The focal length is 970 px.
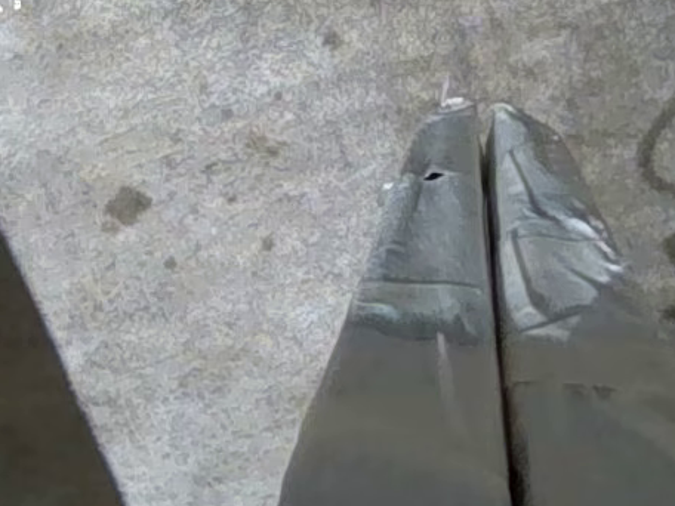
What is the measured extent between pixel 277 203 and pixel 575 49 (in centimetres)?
16.7

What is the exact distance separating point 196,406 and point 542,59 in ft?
0.872

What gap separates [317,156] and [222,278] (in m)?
0.085

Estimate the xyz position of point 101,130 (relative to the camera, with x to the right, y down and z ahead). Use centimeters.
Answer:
(-11.9, -6.2, 48.9)

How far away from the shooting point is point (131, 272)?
51.7 centimetres

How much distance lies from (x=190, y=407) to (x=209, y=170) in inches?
5.45

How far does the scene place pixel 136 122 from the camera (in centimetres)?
48.5

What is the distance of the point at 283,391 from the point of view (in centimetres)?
53.5

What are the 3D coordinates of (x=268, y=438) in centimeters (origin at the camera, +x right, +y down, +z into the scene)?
(-3.8, 10.3, 54.6)

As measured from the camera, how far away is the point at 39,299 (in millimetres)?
529

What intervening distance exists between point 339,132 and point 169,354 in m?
0.158

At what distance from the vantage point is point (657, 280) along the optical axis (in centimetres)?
48.9

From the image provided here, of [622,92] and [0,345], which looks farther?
[0,345]

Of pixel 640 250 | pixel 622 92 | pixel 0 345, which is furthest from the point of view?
pixel 0 345

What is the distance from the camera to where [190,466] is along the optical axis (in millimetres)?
559

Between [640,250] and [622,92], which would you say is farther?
[640,250]

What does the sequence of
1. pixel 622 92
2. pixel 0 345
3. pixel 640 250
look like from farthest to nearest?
pixel 0 345 > pixel 640 250 > pixel 622 92

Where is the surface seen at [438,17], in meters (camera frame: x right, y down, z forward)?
(0.049, -0.113, 0.450)

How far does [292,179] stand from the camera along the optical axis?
48.8 cm

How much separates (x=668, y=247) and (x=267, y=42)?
227 mm

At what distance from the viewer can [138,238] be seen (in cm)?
50.9

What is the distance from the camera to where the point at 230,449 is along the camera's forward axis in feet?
1.808
